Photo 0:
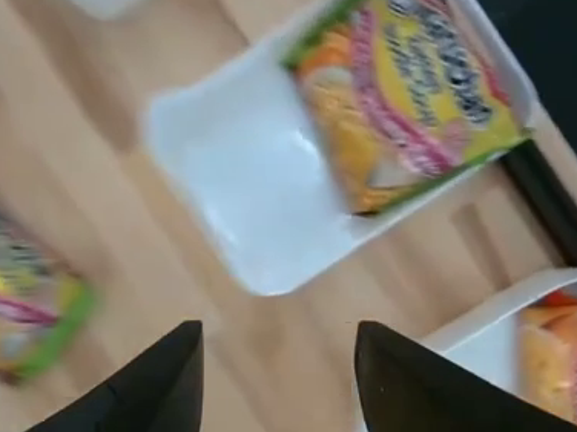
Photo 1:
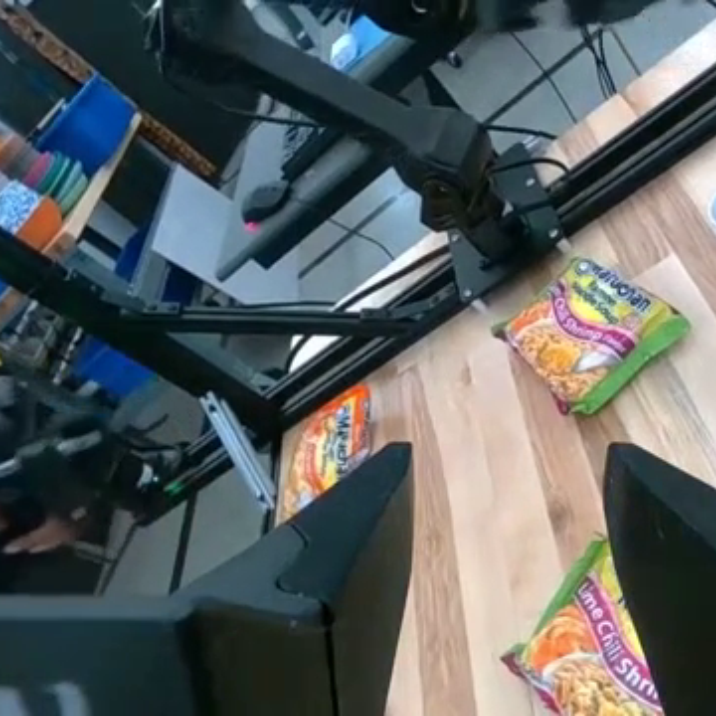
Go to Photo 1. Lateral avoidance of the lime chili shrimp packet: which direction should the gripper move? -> left
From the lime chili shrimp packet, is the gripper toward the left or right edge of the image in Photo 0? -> left
